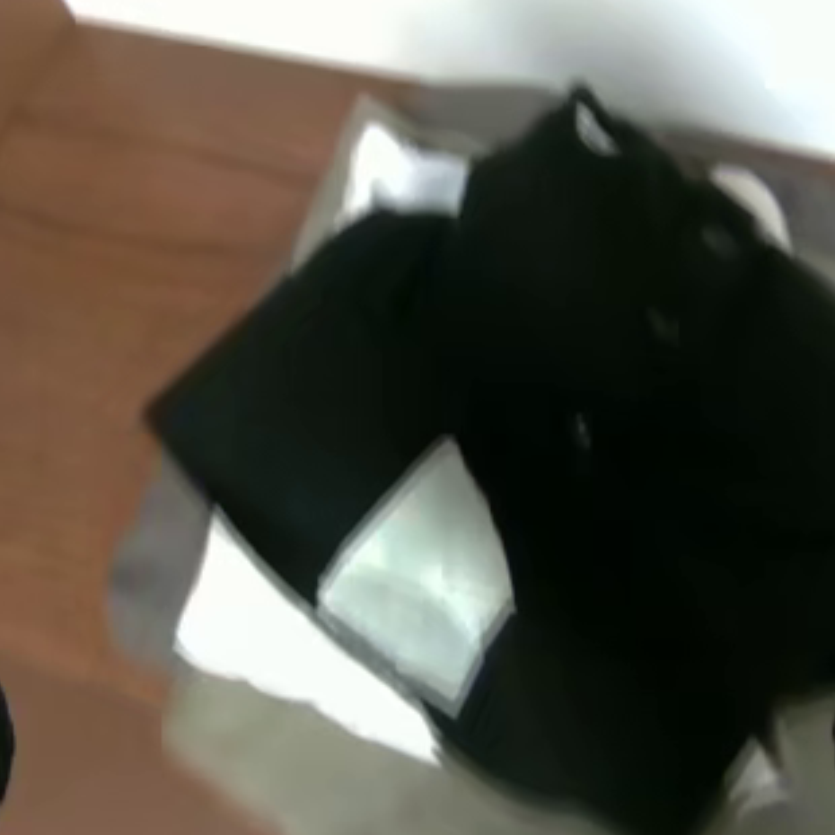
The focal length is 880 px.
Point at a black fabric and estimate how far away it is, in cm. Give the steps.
Pixel: (685, 413)
Edge pixels: (356, 226), (819, 689)
Apparent size = √((819 − 356)² + (689 − 226)²) = 655 px
Actual size ≈ 20.0 cm
Distance = focal length × actual size / apparent size = 880 × 20.0 / 655 = 26.9 cm
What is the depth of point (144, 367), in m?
0.433
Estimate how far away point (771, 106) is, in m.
0.427
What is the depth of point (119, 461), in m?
0.414
